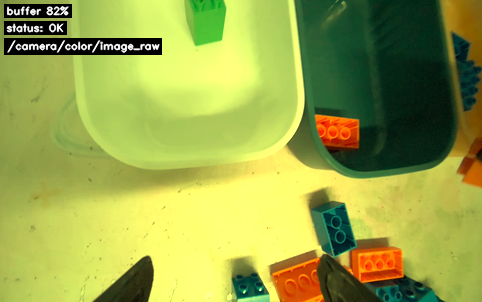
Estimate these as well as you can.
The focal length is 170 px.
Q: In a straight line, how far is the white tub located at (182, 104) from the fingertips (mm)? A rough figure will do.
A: 155
